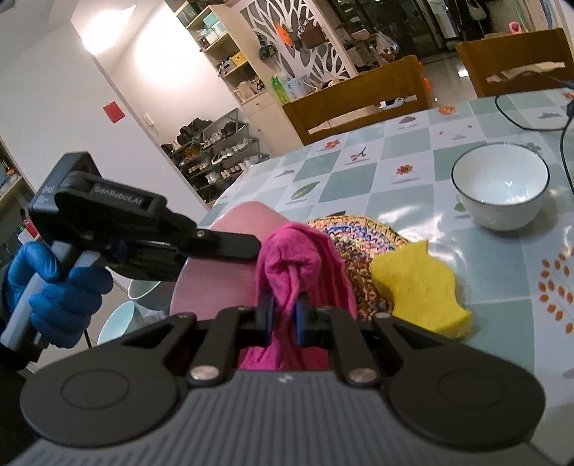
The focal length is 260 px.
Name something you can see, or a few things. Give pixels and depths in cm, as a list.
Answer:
- bunched magenta cloth [298, 265]: 13.4 cm
- blue glove [54, 290]: 14.3 cm
- checked tablecloth [395, 172]: 39.9 cm

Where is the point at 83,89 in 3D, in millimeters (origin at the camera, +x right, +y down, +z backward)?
(-1278, -930, -1186)

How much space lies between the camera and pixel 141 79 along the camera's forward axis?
253.8 centimetres

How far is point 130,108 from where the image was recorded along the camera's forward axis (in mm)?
1478

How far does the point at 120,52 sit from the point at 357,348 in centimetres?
368.1

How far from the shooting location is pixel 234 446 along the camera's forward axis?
0.117 ft

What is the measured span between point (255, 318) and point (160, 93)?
133.31 inches

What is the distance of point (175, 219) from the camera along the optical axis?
14.8 centimetres

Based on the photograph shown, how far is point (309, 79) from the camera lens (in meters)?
2.36

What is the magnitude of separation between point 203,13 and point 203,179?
78.48 inches

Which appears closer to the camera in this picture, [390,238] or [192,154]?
[390,238]

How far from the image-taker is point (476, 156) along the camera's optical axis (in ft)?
0.77

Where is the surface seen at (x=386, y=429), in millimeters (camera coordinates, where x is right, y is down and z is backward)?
(20, 37, -38)

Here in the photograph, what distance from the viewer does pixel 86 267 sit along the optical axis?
164 millimetres

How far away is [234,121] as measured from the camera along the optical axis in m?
2.62

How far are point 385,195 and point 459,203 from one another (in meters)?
0.12

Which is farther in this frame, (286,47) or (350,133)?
(286,47)
